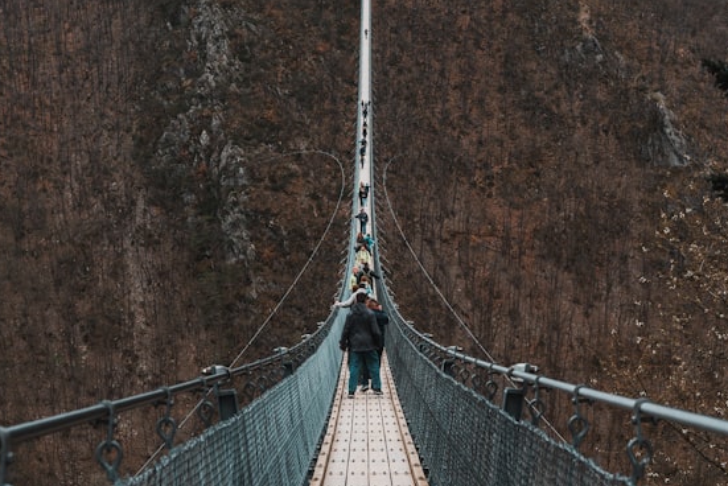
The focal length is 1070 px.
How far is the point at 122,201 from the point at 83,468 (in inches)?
567

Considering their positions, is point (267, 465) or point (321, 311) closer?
point (267, 465)

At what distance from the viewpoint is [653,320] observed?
41.3m

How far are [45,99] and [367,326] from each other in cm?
4625

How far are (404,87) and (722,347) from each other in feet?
131

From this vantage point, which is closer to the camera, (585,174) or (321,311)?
(321,311)

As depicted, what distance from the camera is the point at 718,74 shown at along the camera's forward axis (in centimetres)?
671

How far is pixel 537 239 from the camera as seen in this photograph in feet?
157

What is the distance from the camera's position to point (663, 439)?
2513 centimetres

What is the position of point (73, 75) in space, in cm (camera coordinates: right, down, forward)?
(-1517, -873, 5581)

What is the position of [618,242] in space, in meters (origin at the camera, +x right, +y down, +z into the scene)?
(11.39, -0.03, 47.61)

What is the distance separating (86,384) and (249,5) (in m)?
24.1

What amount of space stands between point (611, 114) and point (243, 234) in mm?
20622

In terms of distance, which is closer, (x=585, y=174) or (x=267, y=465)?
(x=267, y=465)

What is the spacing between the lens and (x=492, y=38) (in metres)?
59.8

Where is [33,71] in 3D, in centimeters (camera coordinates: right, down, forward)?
(-1749, -907, 5663)

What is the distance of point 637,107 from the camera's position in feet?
177

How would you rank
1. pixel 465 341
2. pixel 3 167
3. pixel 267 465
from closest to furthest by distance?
pixel 267 465, pixel 465 341, pixel 3 167

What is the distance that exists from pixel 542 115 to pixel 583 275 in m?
11.3

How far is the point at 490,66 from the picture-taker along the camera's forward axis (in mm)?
57776

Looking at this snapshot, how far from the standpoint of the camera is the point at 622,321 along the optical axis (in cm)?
4360

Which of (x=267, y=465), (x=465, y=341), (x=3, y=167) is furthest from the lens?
(x=3, y=167)

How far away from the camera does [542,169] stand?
51642 mm
